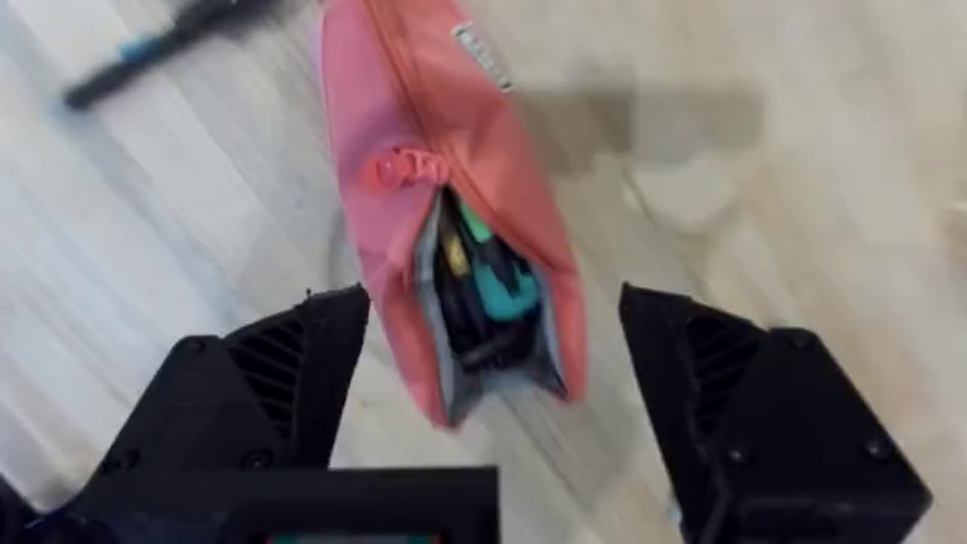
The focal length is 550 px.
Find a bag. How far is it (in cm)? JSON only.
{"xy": [438, 171], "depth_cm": 21.8}
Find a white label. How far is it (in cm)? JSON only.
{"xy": [478, 50], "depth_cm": 25.5}
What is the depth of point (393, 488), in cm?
9.6
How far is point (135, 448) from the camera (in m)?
0.11
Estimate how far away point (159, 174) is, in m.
0.31
